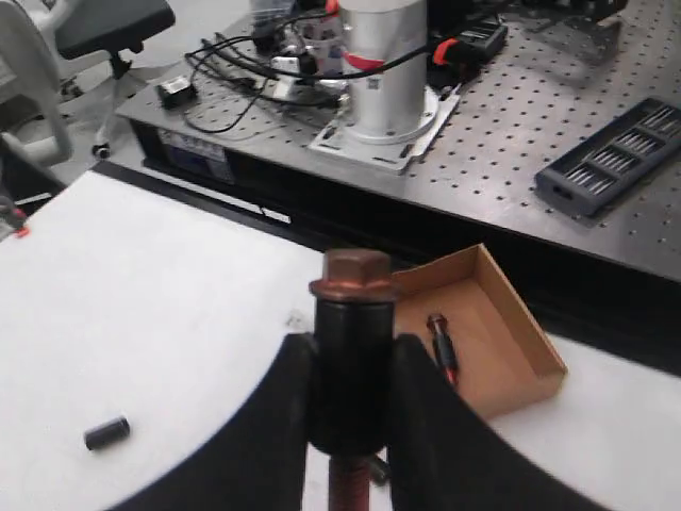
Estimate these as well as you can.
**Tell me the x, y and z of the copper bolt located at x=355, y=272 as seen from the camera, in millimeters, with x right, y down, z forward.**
(2, 9, 113)

